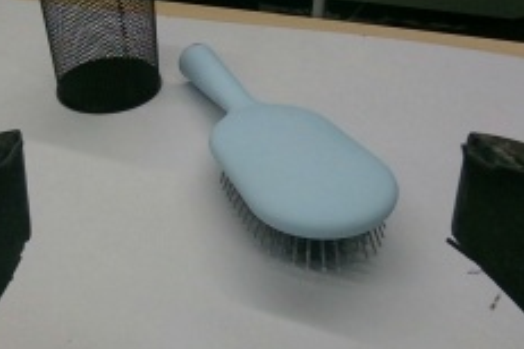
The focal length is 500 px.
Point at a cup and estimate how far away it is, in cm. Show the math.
Position in the image: (98, 41)
Endpoints: (47, 31), (156, 29)
Apparent span = sqrt((156 - 47)^2 + (31 - 29)^2) = 109 px
Physical span ≈ 7.5 cm
Depth = focal length * physical span / apparent span = 500 * 7.5 / 109 = 34.4 cm
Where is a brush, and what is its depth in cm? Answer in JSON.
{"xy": [289, 157], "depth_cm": 24.4}
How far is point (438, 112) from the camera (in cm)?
35.0
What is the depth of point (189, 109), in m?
0.362
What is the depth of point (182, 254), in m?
0.245
